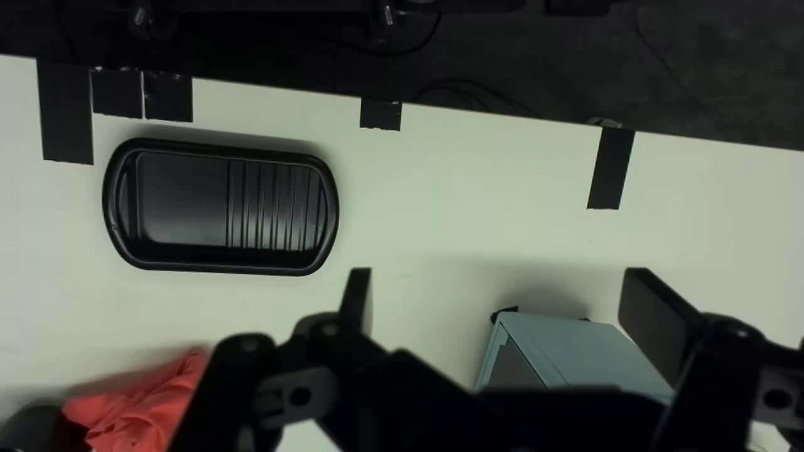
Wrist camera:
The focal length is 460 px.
Would the cloth at pixel [129, 416] appear on the right or left if this photo were shown unmirrored?
Answer: Left
For someone standing behind the camera and looking the same way, is the cloth at pixel [129, 416] to their left or right?
Answer: Left
Is the black tray at pixel [218, 209] closer to the image's right edge than to its left edge?
Answer: No
